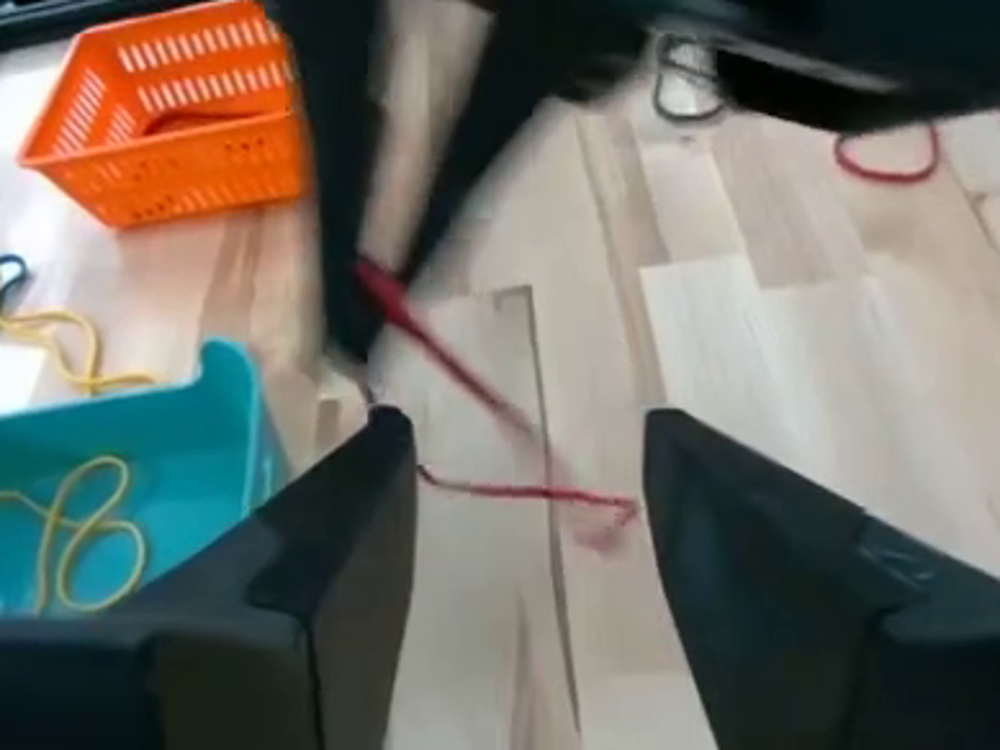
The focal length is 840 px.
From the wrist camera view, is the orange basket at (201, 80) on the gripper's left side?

yes

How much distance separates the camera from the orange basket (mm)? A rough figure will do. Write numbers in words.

four hundred fifty-eight millimetres

